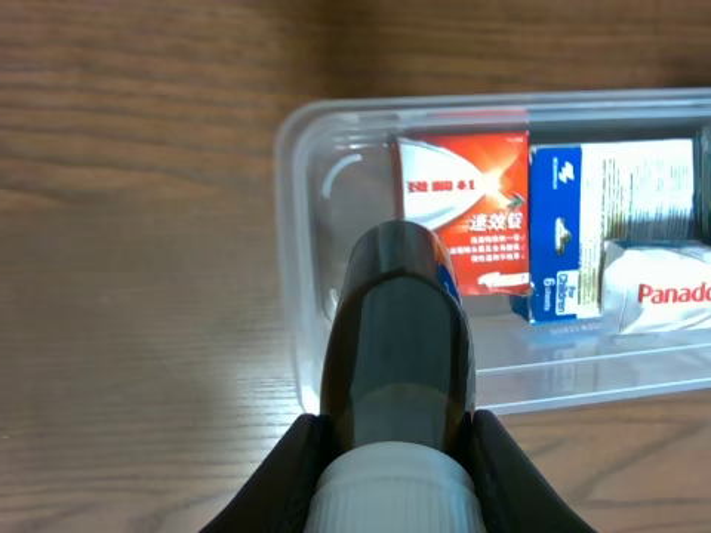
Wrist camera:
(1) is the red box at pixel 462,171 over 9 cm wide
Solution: no
